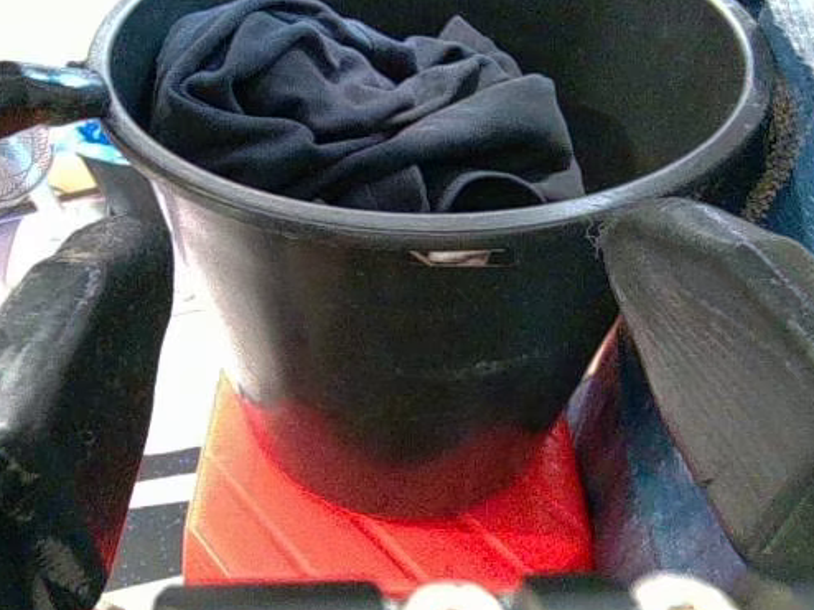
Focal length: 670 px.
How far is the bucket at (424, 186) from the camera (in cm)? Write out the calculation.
Physical span ≈ 26.3 cm
Edges: (208, 292), (755, 26)
Apparent span = √((755 - 208)² + (292 - 26)²) = 608 px
Depth = focal length × physical span / apparent span = 670 × 26.3 / 608 = 29.0 cm
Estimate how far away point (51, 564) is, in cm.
6.5
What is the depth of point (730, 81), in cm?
28.4
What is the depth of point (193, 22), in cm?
34.1
